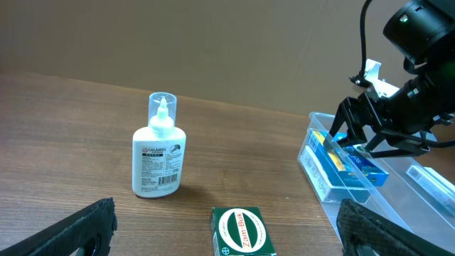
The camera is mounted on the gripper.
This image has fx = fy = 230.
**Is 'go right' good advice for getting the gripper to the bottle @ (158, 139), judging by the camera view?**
no

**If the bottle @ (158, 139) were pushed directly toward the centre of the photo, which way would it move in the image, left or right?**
right

